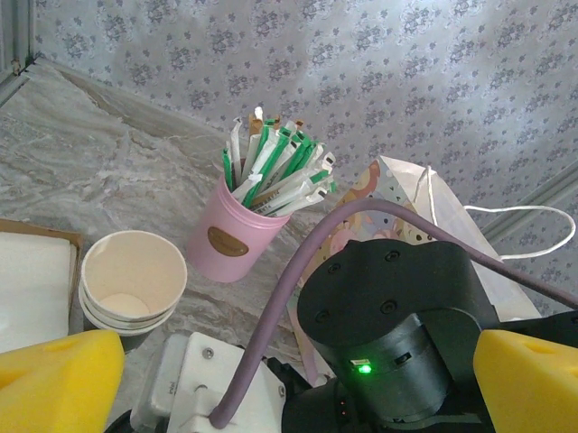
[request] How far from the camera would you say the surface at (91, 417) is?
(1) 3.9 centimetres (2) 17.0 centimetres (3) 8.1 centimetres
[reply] (3) 8.1 centimetres
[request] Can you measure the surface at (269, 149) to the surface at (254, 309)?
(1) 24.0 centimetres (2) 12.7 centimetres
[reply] (1) 24.0 centimetres
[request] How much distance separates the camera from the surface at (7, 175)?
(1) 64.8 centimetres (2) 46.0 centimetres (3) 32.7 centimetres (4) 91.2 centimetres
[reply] (2) 46.0 centimetres
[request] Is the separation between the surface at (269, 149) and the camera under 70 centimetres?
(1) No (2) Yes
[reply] (2) Yes
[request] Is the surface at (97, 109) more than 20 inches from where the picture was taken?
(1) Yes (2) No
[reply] (1) Yes
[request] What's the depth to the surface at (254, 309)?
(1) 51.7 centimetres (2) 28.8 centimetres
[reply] (1) 51.7 centimetres
